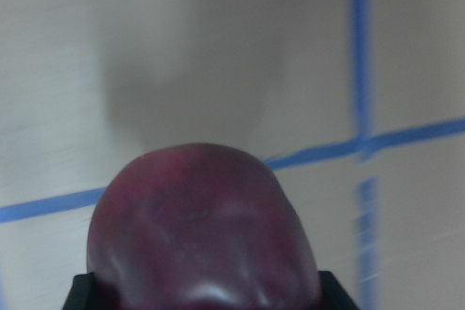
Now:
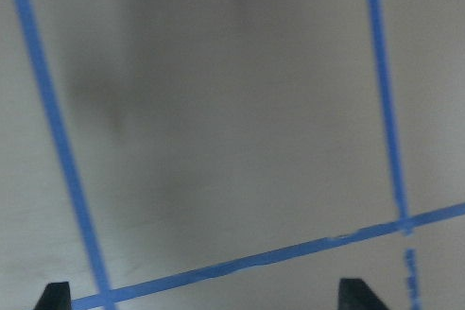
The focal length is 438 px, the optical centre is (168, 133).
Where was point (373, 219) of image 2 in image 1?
[327, 138]
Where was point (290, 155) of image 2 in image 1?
[213, 48]
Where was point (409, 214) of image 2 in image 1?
[373, 132]
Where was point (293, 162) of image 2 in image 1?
[217, 57]
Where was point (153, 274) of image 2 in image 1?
[40, 194]
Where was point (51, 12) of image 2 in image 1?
out of view
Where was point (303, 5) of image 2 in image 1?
out of view
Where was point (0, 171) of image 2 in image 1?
out of view
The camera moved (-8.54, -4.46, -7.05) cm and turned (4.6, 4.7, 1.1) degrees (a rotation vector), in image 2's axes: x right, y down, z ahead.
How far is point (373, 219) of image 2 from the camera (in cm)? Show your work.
Same point in image 1: (327, 138)
Lens distortion: small
Corrected for the turn = (327, 138) rotated by (-4.6, -4.7, -1.1) degrees = (288, 170)
Parallax in x = 288 − 373 = -85 px
Pixels from centre = 288 − 168 = 120 px
Depth = (focal length × move right − pixels from centre × move ahead) / parallax = (438 × (-8.54) − 120 × (-7.05)) / (-85) = (-3740.52 − (-846)) / (-85) = -2894.52 / (-85) = 34.1 cm
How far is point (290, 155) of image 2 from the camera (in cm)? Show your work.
Same point in image 1: (213, 48)
Lens distortion: small
Corrected for the turn = (213, 48) rotated by (-4.6, -4.7, -1.1) degrees = (175, 84)
Parallax in x = 175 − 290 = -115 px
Pixels from centre = 175 − 168 = 7 px
Depth = (focal length × move right − pixels from centre × move ahead) / parallax = (438 × (-8.54) − 7 × (-7.05)) / (-115) = (-3740.52 − (-49.35)) / (-115) = -3691.17 / (-115) = 32.1 cm
